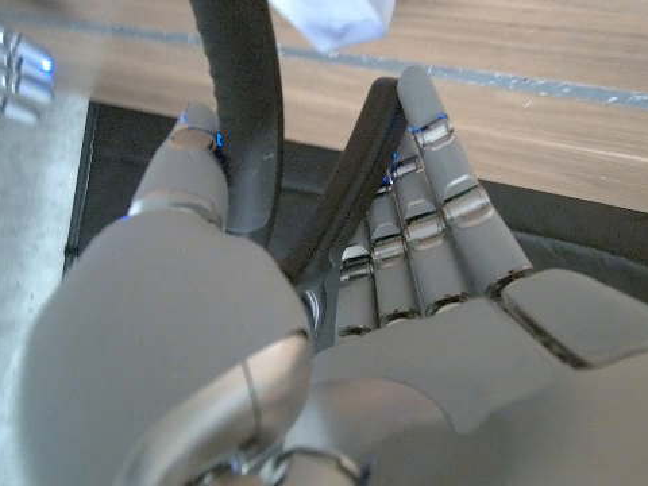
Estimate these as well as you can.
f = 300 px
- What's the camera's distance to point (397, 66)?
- 0.276m
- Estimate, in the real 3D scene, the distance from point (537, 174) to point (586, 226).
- 0.126m
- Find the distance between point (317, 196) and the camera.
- 0.560m
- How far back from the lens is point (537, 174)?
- 0.405m
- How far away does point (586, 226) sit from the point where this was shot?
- 0.432m
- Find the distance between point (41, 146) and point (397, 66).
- 0.745m
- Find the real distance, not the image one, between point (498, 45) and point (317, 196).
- 0.378m
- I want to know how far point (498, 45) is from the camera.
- 0.213m
